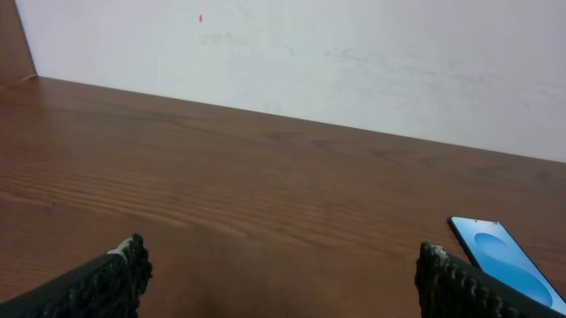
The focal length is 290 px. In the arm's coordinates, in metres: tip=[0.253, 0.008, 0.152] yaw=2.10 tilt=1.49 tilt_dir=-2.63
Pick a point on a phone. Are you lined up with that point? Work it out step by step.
Phone: at (496, 254)
Where the gripper would land if lowered straight down: below the image
Offset right in the image: about 0.279 m
Offset up in the image: about 0.167 m
Image right, in the arm's axes = (cos(yaw), sin(yaw)) = (cos(2.10), sin(2.10)) = (-0.505, 0.863)
Image up, in the arm's axes = (-sin(yaw), cos(yaw)) = (-0.863, -0.505)
Move = offset right * image right + offset up * image up = 0.279 * (-0.505, 0.863) + 0.167 * (-0.863, -0.505) = (-0.285, 0.156) m
Target = tip + move = (0.253, 0.008) + (-0.285, 0.156) = (-0.032, 0.164) m
Length of the move = sqrt((-0.285)^2 + 0.156^2) = 0.325 m
Lined up (within 0.02 m)? 0.325 >= 0.02, so no
